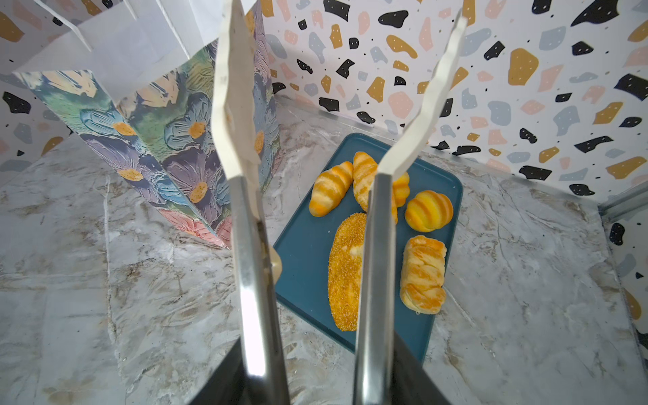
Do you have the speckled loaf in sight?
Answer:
yes
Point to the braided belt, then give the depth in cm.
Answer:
I can't tell, because I don't see any braided belt.
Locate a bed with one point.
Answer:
I can't spot any bed.
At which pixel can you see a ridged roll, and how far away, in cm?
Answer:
(429,210), 39.5 centimeters
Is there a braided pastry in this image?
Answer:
yes
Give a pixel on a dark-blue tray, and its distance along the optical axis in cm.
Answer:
(304,245), 39.4 centimeters
